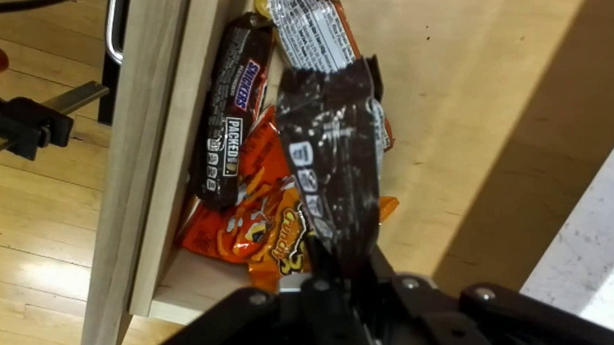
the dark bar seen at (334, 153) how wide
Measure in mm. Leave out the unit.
26
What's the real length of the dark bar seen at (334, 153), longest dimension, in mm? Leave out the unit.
54
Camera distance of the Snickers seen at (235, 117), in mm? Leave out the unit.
282
